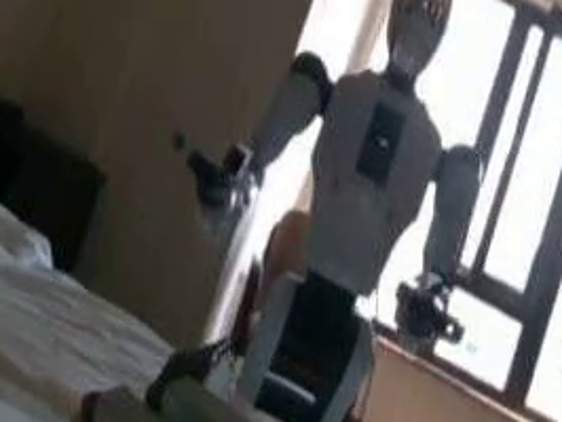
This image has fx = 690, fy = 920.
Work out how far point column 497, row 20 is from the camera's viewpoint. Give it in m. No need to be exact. 4.3 m
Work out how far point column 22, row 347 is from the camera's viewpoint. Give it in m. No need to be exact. 1.0 m
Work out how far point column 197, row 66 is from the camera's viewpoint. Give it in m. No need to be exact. 3.4 m
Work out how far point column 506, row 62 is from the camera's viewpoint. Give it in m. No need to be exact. 4.3 m
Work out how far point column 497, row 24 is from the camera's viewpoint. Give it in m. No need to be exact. 4.3 m
